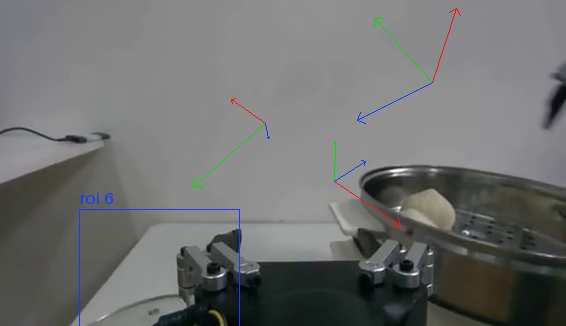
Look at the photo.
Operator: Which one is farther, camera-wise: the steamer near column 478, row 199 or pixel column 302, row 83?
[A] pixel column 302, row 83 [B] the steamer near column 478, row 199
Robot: [A]
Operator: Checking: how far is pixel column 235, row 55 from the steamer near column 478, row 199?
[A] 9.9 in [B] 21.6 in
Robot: [B]
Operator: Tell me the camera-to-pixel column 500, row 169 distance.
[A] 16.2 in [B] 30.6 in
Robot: [B]
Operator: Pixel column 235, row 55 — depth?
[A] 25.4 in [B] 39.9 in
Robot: [A]
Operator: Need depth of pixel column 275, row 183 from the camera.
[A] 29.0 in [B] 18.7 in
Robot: [A]
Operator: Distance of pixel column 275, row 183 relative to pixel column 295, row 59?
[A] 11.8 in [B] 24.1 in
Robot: [A]
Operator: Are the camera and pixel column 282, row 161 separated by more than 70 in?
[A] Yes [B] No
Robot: [B]
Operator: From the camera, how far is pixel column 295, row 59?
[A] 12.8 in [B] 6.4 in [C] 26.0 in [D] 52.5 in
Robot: [C]
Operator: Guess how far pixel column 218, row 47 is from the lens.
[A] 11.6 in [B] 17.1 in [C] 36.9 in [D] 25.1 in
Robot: [D]
